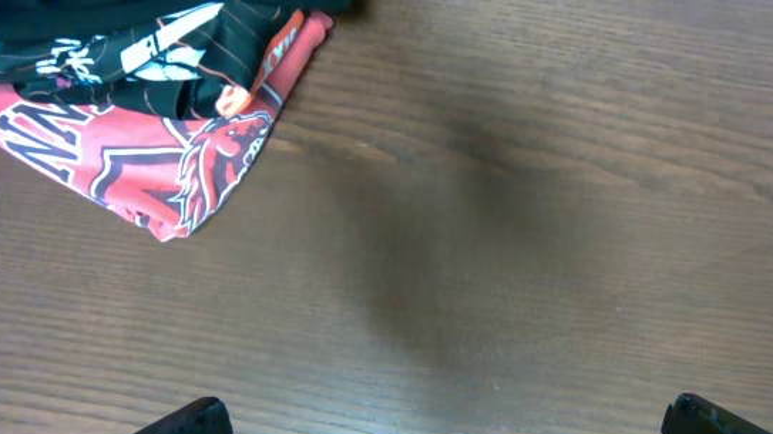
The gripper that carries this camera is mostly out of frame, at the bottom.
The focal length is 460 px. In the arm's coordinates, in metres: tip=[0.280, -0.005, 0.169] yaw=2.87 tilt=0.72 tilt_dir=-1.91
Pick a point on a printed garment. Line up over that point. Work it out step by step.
Printed garment: pixel (158, 168)
Going straight down, the gripper lands at: (427, 396)
Offset right in the picture ≈ -0.161 m
Offset up in the picture ≈ 0.126 m
Picture right, in the arm's axes = (cos(yaw), sin(yaw)) = (cos(2.87), sin(2.87)) = (-0.963, 0.268)
Picture up, in the arm's axes = (-sin(yaw), cos(yaw)) = (-0.268, -0.963)
Move = offset right * picture right + offset up * picture up = -0.161 * (-0.963, 0.268) + 0.126 * (-0.268, -0.963) = (0.121, -0.164) m
Goal = tip + move = (0.280, -0.005) + (0.121, -0.164) = (0.401, -0.169) m
Length of the move = sqrt(0.121^2 + (-0.164)^2) = 0.204 m
Already lined up (within 0.02 m)? 0.204 >= 0.02, so no
